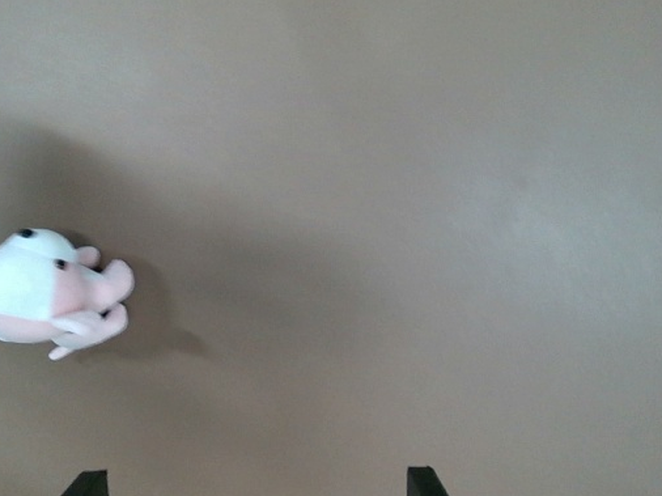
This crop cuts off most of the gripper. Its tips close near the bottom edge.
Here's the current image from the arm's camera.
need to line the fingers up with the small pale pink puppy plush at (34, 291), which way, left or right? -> left
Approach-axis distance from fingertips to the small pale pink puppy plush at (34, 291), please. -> about 32.0 cm
